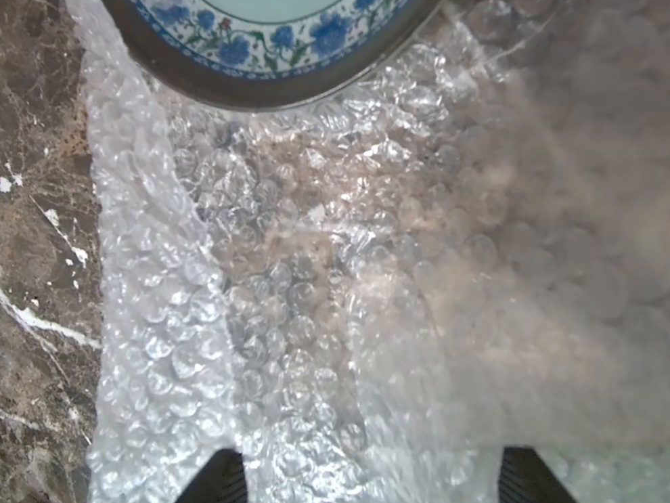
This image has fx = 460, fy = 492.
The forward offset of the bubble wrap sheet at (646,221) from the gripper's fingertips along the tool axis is 4 centimeters.
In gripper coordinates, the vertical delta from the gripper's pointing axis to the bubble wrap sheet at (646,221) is 3 centimeters up.
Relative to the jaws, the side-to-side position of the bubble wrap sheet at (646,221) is 7 centimeters right.
